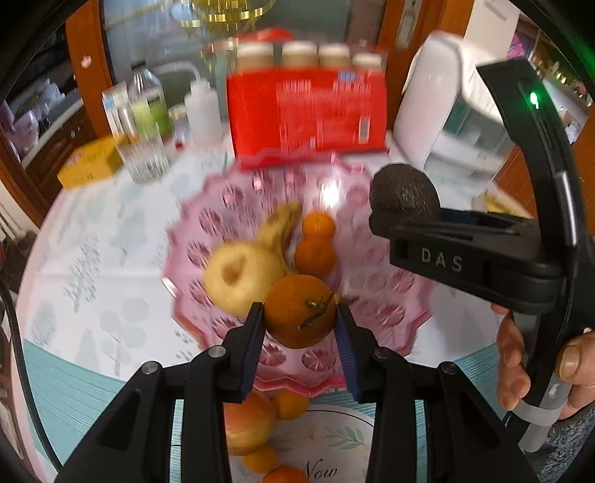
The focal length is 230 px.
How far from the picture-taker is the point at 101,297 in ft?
0.733

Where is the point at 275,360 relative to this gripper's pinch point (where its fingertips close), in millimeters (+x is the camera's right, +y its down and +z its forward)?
(-17, 54, 42)

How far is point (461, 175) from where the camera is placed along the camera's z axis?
38.1cm

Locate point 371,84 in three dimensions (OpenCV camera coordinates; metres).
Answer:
(0.127, -0.280, 0.293)

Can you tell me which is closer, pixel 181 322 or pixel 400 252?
pixel 400 252

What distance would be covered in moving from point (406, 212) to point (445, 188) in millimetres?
352

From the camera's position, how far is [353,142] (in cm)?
35.5

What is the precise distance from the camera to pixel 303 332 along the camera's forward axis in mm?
103

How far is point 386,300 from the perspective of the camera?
8.76 inches

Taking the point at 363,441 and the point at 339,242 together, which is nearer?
the point at 363,441

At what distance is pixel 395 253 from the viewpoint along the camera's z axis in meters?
0.099

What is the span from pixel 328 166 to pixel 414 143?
22.3 cm

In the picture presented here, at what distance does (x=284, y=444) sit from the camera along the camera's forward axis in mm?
171

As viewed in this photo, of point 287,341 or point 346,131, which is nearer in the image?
point 287,341

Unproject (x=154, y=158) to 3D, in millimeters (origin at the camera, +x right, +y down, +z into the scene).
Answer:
(-238, -159, 309)

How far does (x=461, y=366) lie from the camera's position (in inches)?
8.61

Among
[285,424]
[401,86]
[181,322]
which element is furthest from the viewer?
[401,86]

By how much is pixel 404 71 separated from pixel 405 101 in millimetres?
95

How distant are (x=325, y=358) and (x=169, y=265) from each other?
163 millimetres

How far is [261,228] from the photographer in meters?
0.258

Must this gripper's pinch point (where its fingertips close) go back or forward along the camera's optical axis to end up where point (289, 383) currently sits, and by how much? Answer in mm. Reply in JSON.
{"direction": "forward", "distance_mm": 19}

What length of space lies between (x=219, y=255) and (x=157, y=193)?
9.15 inches

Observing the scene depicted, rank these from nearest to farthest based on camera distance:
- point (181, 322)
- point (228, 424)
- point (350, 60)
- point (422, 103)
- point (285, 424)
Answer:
1. point (228, 424)
2. point (181, 322)
3. point (285, 424)
4. point (350, 60)
5. point (422, 103)

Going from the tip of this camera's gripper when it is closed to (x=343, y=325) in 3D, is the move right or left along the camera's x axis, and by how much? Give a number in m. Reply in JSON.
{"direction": "right", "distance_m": 0.021}

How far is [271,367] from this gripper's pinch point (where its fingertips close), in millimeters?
68

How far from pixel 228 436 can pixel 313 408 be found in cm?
10.0

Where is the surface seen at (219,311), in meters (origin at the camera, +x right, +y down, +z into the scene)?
(-0.070, 0.055, 0.197)
